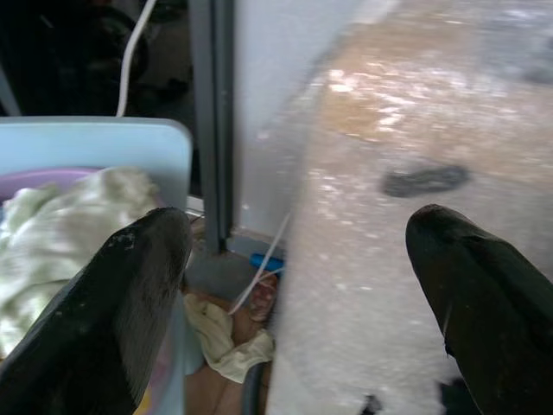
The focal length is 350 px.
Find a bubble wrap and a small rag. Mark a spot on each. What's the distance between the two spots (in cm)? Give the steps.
Bubble wrap: pixel (436, 86), depth ~ 20.8 cm
Small rag: pixel (212, 323), depth ~ 88.8 cm
Gap in the image plane ~ 45.2 cm
Depth gap = 88.8 - 20.8 = 68.0 cm
Straight-line distance = sqrt(gap in the image plane**2 + depth gap**2) = sqrt(45.2**2 + 68.0**2) = 81.7 cm
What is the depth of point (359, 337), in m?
0.300
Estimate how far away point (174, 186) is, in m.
0.515
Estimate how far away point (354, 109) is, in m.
0.224
